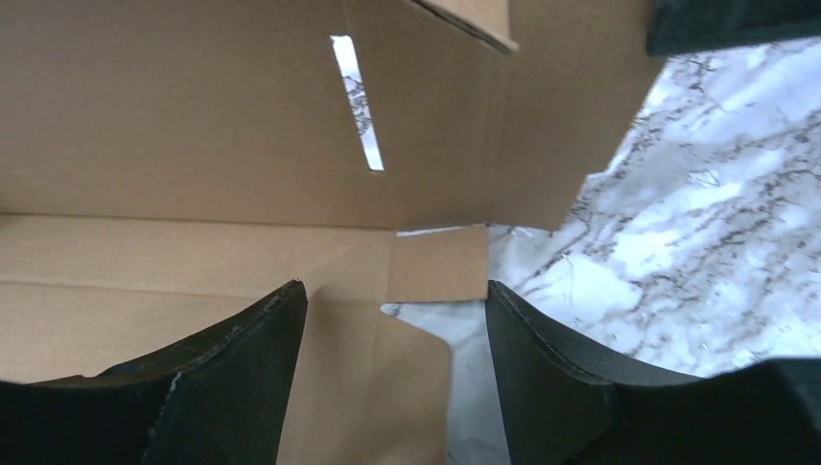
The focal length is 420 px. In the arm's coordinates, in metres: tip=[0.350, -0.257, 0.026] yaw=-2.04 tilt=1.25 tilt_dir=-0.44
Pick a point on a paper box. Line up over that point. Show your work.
Paper box: at (194, 145)
Spot straight below the gripper: (397, 296)
Offset right in the image ≈ -0.053 m
Offset up in the image ≈ 0.032 m
Image right, in the arm's axes = (cos(yaw), sin(yaw)) = (cos(-2.04), sin(-2.04)) = (-0.452, -0.892)
Image up, in the arm's axes = (-sin(yaw), cos(yaw)) = (0.892, -0.452)
Move = offset right × image right + offset up × image up = -0.053 × (-0.452, -0.892) + 0.032 × (0.892, -0.452) = (0.053, 0.033) m
Goal = tip + move = (0.350, -0.257) + (0.053, 0.033) = (0.403, -0.224) m
Length of the move = √(0.053² + 0.033²) = 0.062 m
Lined up already (within 0.02 m)? 0.062 ≥ 0.02, so no
